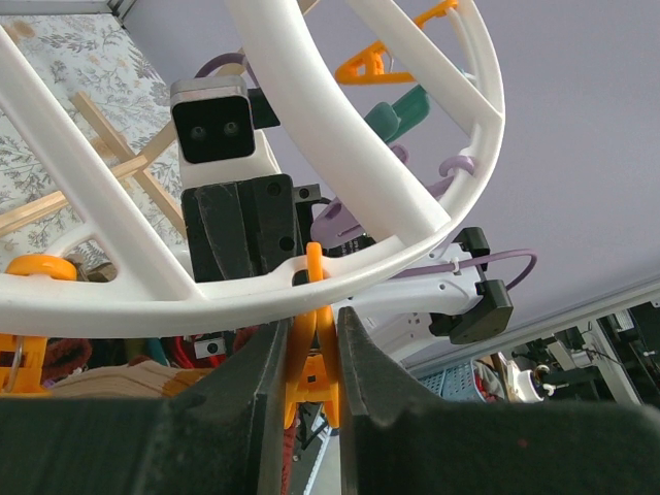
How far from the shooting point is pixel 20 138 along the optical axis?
1.878ft

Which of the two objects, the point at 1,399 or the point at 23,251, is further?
the point at 23,251

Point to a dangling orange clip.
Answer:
[316,357]

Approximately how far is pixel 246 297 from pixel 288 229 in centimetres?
12.5

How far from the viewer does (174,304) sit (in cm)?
10.0

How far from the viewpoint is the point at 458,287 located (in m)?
0.43

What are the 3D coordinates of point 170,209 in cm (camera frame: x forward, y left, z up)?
(71.1, 25.8, 6.1)

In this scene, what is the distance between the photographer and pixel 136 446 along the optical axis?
0.102 feet

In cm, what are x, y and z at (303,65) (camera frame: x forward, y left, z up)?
(13.8, 0.8, 5.7)

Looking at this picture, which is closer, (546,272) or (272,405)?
(272,405)

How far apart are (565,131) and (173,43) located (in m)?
0.76

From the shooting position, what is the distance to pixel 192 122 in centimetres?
24.1

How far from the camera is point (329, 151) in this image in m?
0.14

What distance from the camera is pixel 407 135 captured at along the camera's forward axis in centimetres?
83.3

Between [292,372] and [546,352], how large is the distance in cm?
127.1

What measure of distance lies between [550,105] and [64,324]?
0.82 metres

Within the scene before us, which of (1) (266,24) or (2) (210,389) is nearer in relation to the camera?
(2) (210,389)

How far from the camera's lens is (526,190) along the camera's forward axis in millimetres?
814
